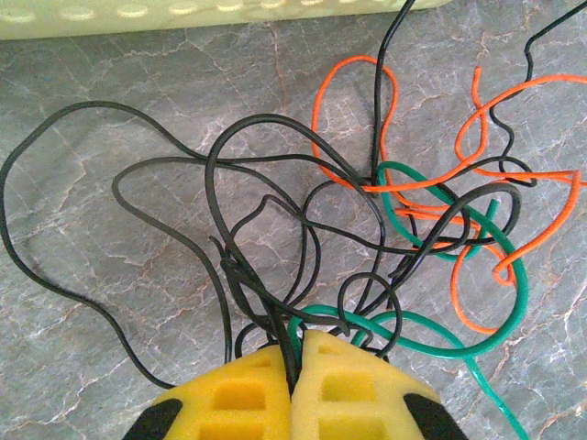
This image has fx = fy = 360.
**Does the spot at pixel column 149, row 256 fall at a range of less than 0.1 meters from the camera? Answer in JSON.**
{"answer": false}

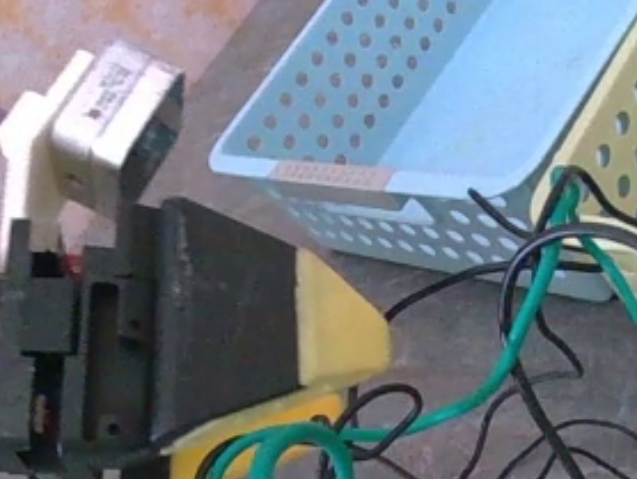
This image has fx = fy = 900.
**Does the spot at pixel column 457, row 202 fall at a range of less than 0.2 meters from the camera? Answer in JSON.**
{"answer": false}

